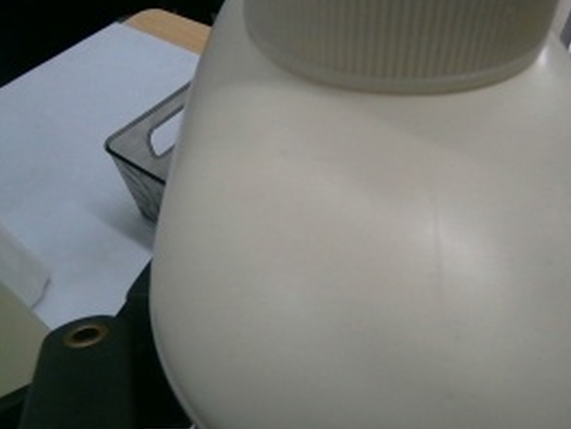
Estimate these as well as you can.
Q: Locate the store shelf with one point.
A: Can't see any store shelf.
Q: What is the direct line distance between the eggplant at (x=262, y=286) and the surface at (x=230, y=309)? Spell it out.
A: Not in the image.
